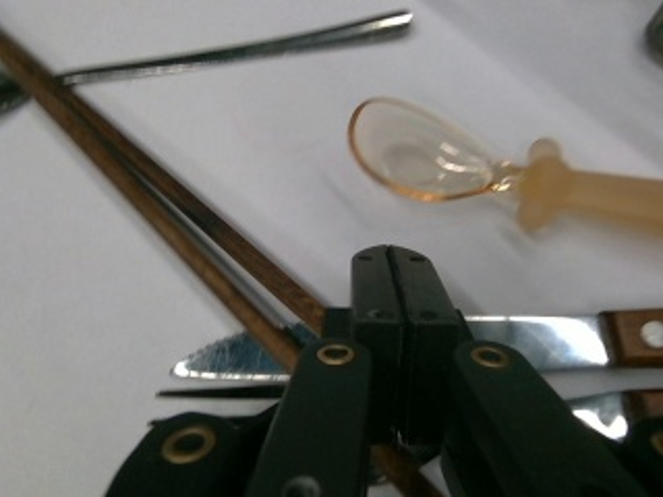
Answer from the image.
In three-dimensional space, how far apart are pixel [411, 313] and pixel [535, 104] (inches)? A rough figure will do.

~4 inches.

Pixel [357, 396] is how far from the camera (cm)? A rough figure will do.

~6 centimeters.

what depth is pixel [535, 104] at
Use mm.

~138 millimeters.

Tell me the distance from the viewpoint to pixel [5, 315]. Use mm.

~128 millimeters.

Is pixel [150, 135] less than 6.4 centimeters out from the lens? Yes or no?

No.

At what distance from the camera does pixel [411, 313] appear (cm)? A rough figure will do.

~7 centimeters.

